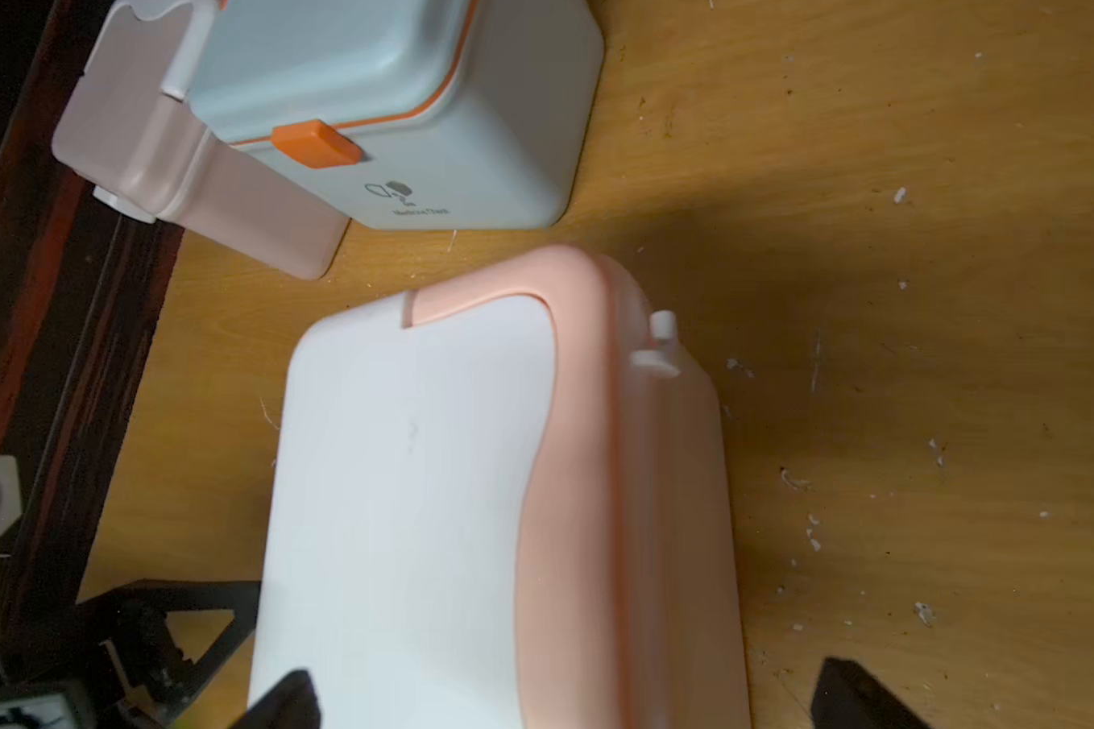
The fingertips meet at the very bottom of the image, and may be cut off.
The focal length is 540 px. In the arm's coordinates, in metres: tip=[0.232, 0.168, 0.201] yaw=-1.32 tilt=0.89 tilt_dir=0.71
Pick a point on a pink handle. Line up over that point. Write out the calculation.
Pink handle: pixel (564, 494)
Spot straight below the gripper: (673, 653)
Gap right in the image: about -0.020 m
Gap up in the image: about 0.038 m
Image right, in the arm's axes = (cos(yaw), sin(yaw)) = (cos(-1.32), sin(-1.32)) = (0.248, -0.969)
Image up, in the arm's axes = (-sin(yaw), cos(yaw)) = (0.969, 0.248)
Move = gap right * image right + gap up * image up = -0.020 * (0.248, -0.969) + 0.038 * (0.969, 0.248) = (0.032, 0.029) m
Target = tip + move = (0.232, 0.168) + (0.032, 0.029) = (0.264, 0.197) m
Length of the move = sqrt(0.032^2 + 0.029^2) = 0.043 m
Lined up to begin with (within 0.02 m)? 0.043 >= 0.02, so no
